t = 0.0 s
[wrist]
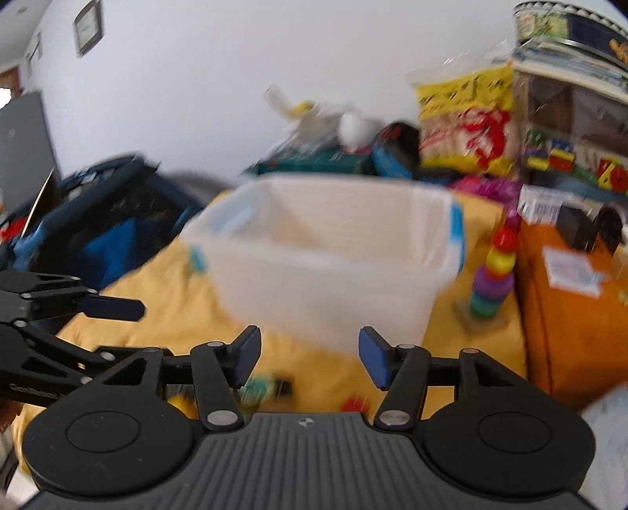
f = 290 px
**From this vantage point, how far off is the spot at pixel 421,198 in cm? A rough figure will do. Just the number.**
34

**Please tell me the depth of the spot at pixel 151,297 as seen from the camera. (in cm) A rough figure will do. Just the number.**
42

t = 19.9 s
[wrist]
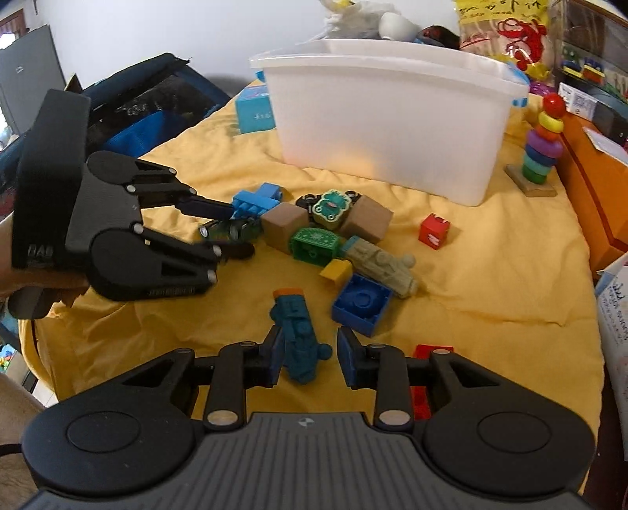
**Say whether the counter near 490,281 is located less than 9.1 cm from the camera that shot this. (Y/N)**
N.

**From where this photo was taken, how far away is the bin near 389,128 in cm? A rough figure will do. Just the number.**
26

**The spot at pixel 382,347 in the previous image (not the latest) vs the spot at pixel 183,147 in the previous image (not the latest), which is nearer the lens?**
spot at pixel 382,347 in the previous image (not the latest)

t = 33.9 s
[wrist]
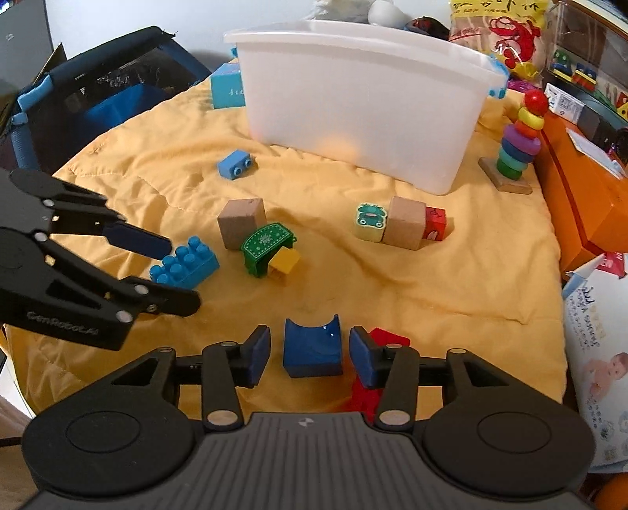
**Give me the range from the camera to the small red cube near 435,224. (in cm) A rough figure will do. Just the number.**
22

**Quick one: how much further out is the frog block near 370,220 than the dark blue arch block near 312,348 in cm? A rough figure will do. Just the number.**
7

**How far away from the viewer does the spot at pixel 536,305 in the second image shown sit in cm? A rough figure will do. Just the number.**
18

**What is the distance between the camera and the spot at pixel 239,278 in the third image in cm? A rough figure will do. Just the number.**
21

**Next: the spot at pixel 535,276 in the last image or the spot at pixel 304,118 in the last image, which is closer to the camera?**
spot at pixel 535,276 in the last image

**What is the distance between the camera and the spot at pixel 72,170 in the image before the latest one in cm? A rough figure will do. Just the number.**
9

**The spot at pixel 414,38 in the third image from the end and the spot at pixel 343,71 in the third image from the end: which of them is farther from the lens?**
spot at pixel 343,71 in the third image from the end

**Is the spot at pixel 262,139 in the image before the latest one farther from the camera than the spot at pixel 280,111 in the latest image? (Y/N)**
Y.

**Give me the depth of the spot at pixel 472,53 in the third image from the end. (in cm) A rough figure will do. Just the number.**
47

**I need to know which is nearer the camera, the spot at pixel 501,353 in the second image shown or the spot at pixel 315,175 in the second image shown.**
spot at pixel 501,353 in the second image shown

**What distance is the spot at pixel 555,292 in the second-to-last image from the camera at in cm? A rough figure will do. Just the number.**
19

